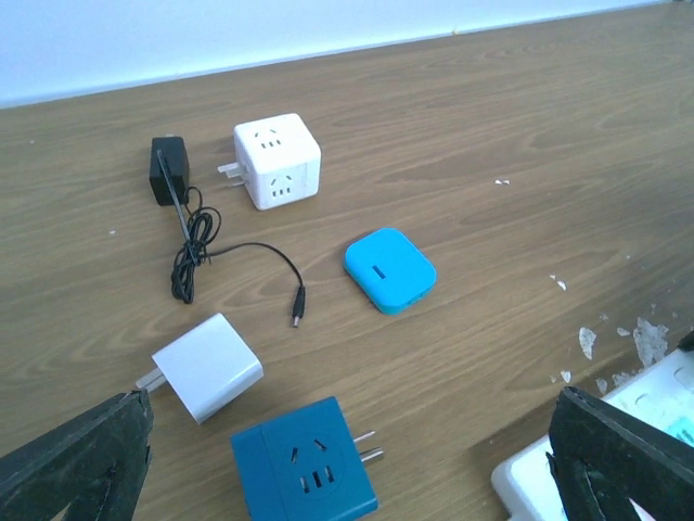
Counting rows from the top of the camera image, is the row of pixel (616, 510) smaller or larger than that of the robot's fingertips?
larger
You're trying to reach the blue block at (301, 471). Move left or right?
left
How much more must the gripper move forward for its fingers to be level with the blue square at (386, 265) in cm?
23.2
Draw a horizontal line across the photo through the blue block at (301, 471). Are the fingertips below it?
no
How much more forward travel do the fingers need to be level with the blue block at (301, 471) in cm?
7.3
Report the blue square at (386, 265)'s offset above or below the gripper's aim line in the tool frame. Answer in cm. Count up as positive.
-7.3
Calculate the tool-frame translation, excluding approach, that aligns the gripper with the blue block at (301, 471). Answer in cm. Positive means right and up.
[-2.2, -10.9]
